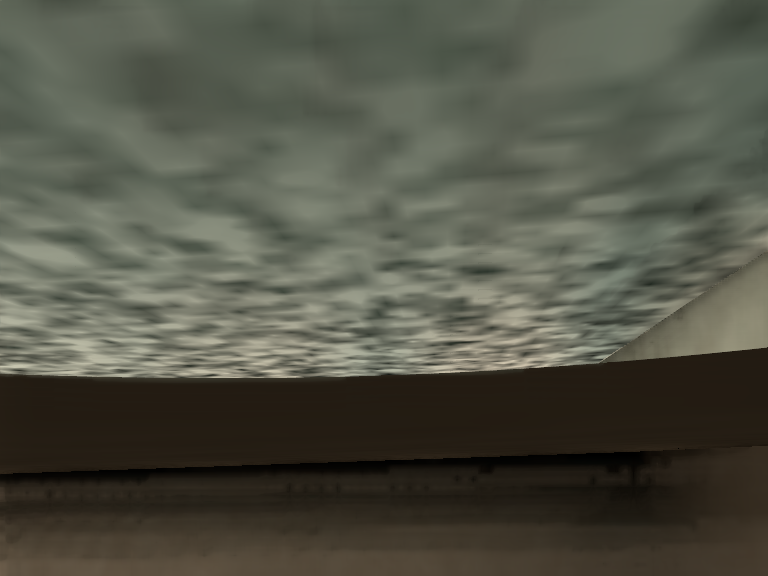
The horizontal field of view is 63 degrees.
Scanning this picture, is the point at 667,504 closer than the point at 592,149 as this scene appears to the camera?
No

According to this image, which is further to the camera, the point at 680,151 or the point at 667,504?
the point at 667,504

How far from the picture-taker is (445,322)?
48.2cm

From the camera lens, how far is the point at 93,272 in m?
0.332

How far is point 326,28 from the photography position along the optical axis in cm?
15.2

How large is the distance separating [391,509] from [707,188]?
0.833 m

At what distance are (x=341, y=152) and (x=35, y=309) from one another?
0.950ft

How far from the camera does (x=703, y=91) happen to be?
0.184 m

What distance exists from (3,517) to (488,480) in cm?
81.0

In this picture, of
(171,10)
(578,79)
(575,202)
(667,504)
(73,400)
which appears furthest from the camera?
(667,504)

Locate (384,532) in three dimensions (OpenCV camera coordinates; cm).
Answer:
(0.1, 38.2, 97.1)

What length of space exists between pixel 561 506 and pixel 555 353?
1.375ft

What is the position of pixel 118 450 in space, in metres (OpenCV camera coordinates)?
(-0.035, 0.021, 0.082)

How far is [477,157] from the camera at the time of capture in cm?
22.0

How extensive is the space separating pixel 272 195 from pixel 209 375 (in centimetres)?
51.3

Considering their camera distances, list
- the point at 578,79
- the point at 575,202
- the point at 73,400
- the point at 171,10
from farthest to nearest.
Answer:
1. the point at 575,202
2. the point at 578,79
3. the point at 171,10
4. the point at 73,400

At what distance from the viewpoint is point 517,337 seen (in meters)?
0.552

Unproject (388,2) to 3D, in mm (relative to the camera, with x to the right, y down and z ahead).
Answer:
(1, -66, 144)

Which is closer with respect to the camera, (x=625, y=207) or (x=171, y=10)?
(x=171, y=10)

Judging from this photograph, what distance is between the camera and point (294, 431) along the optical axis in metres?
0.051

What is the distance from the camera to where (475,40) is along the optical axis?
158 mm

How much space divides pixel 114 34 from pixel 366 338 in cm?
39.9

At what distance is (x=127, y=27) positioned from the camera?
149 mm
